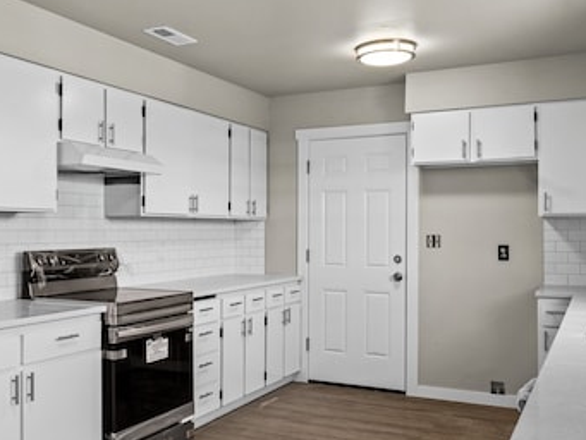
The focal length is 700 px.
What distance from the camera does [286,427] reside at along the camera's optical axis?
15.6 ft

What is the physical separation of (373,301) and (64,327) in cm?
322

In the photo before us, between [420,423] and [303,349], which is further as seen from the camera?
[303,349]

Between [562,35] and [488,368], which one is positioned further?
[488,368]

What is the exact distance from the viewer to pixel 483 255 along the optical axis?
18.5 ft

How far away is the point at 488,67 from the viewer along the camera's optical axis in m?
5.31

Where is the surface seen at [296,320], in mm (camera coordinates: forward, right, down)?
(6070, 23, 873)

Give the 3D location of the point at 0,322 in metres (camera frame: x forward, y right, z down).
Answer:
(2.90, -1.27, 0.44)

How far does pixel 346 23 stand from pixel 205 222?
2.18 meters

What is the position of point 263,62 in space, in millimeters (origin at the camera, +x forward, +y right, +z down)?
(5117, -220, -1135)

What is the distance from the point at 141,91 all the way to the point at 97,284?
129cm

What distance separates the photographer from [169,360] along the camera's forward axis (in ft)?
13.3

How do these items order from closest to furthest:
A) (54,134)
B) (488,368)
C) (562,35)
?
(54,134) → (562,35) → (488,368)

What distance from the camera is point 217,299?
187 inches

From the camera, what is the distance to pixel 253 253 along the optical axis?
6.35 metres

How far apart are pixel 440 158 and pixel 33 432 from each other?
11.8 feet

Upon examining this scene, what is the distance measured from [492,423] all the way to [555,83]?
2.40 meters

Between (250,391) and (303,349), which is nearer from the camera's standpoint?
(250,391)

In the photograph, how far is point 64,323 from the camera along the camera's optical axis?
330 centimetres

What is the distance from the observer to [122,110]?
4.29 m

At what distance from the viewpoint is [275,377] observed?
18.7ft

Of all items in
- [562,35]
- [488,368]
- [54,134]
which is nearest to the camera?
[54,134]

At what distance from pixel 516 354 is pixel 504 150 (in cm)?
155
